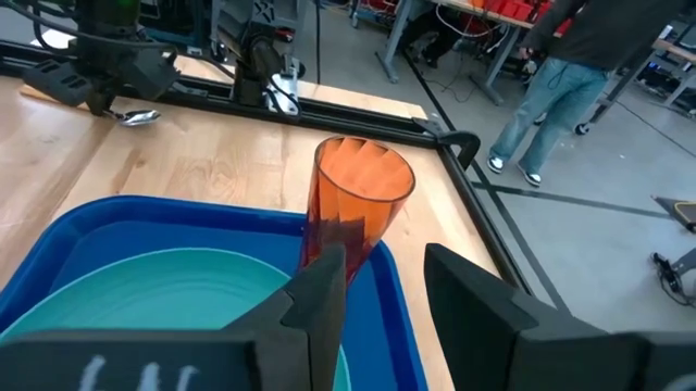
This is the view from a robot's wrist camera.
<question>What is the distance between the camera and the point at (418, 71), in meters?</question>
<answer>3.720 meters.</answer>
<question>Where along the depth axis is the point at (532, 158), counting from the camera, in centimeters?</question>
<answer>246.0 centimeters.</answer>
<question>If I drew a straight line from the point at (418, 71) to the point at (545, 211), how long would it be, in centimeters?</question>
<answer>209.1 centimeters.</answer>
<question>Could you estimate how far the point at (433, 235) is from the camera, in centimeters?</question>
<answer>50.3 centimeters.</answer>
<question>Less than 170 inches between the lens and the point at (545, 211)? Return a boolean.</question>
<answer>True</answer>
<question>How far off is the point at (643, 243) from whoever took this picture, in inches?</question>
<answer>93.2 inches.</answer>
